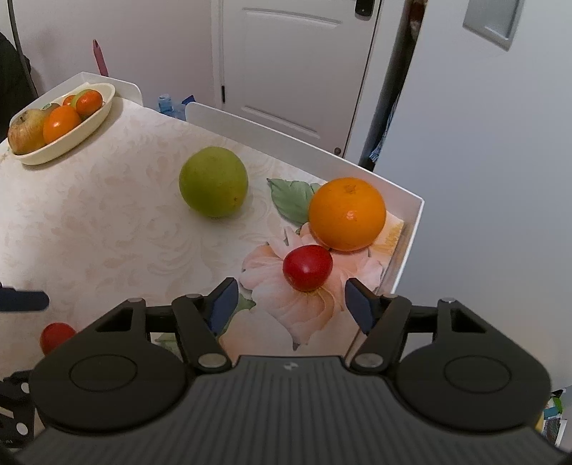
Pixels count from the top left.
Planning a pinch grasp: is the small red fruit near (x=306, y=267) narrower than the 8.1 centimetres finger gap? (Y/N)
Y
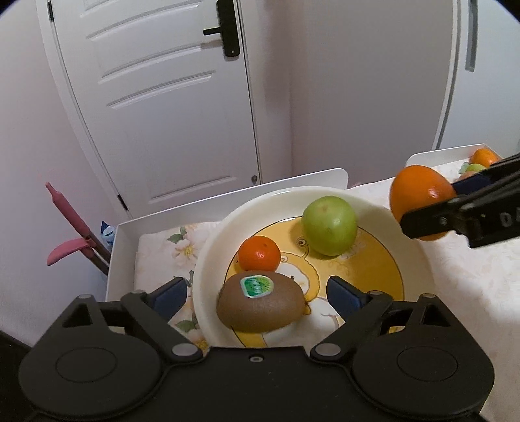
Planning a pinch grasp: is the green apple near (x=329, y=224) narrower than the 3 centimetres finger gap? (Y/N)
N
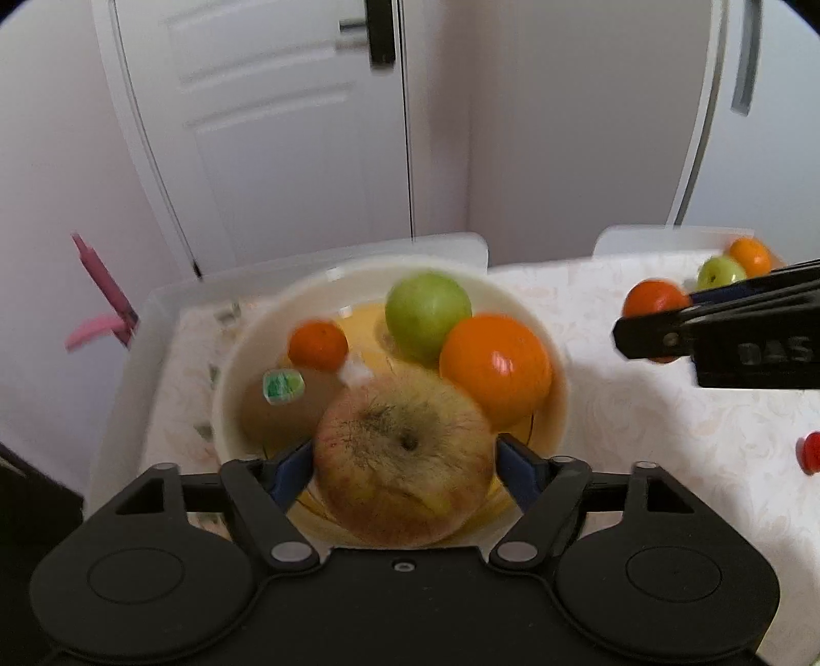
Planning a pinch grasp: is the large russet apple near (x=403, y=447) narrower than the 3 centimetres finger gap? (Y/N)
N
